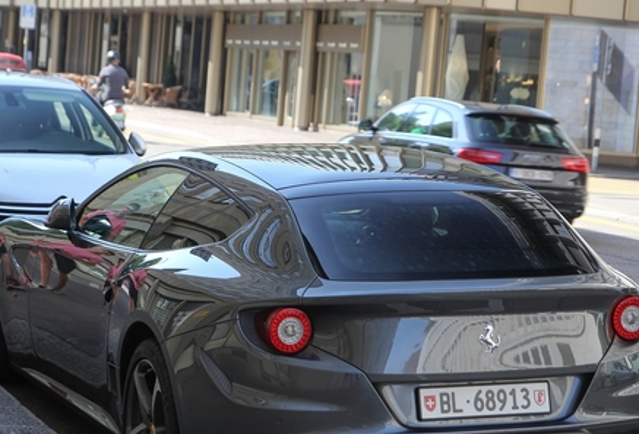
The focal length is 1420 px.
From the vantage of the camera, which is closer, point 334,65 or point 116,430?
point 116,430

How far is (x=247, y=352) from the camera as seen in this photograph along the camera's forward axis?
4667mm

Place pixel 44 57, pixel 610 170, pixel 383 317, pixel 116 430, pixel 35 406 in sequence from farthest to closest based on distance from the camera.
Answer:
pixel 44 57 > pixel 610 170 > pixel 35 406 > pixel 116 430 > pixel 383 317

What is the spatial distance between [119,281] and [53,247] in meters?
0.99

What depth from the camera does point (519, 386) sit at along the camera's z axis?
15.7ft

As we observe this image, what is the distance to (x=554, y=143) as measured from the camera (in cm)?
1738

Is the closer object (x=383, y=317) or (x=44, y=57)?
(x=383, y=317)

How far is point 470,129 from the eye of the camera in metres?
17.2

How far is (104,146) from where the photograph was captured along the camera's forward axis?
10748mm

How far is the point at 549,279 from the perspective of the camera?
16.3 ft

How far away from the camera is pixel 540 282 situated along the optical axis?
16.2 feet

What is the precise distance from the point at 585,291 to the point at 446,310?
551mm

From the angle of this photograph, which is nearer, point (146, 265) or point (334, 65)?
point (146, 265)

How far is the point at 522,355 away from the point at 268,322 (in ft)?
2.87

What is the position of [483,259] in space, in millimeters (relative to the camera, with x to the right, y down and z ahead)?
(583, 151, 5049)

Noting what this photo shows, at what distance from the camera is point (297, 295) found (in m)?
4.65

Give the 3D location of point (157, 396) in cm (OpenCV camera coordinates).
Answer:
(-59, 65, 510)

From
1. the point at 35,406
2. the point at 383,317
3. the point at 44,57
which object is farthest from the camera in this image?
the point at 44,57

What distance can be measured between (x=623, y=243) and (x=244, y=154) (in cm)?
1229

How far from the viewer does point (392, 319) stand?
4678 millimetres

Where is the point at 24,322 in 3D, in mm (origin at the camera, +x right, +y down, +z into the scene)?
(-1422, 507, 6787)

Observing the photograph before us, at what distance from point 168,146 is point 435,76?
28.9 feet

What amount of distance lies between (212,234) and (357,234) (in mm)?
607
